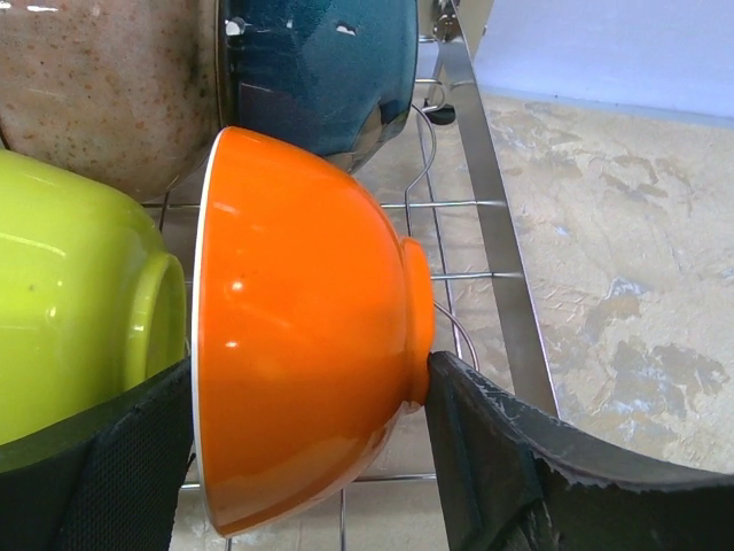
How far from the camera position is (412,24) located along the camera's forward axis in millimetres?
177

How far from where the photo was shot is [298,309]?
10.5 centimetres

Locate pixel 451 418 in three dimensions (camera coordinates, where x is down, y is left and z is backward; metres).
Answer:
(0.034, -0.020, -0.117)

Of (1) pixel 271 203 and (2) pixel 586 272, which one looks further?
(2) pixel 586 272

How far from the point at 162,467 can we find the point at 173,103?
0.12 meters

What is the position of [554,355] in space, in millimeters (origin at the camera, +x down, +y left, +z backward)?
(41, -96, -257)

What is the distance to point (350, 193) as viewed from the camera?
0.13 m

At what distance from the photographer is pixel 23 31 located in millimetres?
136

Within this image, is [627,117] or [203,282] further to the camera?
[627,117]

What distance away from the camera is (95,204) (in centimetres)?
13.0

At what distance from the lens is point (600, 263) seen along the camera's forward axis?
11.32 inches

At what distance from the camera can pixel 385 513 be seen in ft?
0.70

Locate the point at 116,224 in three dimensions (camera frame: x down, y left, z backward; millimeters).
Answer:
(-14, 68, -131)

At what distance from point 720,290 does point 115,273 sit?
312 mm

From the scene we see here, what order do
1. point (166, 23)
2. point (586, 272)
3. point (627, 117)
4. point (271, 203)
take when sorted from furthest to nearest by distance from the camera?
point (627, 117) → point (586, 272) → point (166, 23) → point (271, 203)

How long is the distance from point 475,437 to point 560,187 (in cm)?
25.1

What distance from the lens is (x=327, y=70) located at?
0.16 m

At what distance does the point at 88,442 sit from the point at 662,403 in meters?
0.26

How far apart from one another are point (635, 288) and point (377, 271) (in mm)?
219

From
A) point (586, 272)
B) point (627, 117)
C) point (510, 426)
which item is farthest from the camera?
point (627, 117)

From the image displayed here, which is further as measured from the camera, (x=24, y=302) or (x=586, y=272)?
(x=586, y=272)

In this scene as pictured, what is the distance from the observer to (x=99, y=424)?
0.284 ft

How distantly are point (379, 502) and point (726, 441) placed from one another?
17.3cm
